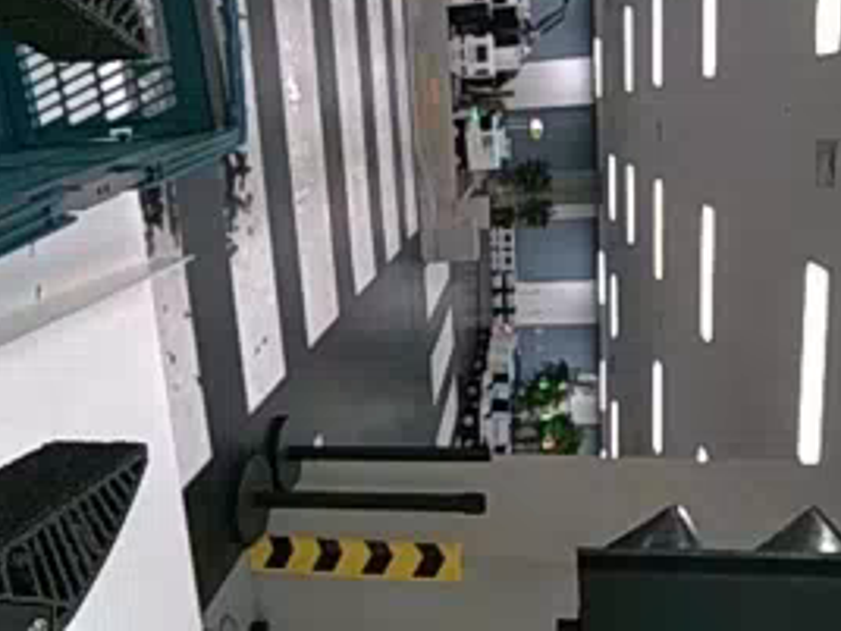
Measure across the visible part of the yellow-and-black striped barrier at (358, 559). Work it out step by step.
Actual size ≈ 76.7 cm
Edges: (252, 555), (459, 564)
Size in pixels = √((459 - 252)² + (564 - 555)²) = 207 px
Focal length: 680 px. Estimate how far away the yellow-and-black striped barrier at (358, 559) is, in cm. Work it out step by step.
Depth = focal length · actual size / size in pixels = 680 · 76.7 / 207 = 252.0 cm
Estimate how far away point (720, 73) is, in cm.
559.4
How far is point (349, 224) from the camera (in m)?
4.099
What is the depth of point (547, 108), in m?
12.065
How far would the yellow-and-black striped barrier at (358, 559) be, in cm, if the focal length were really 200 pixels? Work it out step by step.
Depth = focal length · actual size / size in pixels = 200 · 76.7 / 207 = 74.1 cm
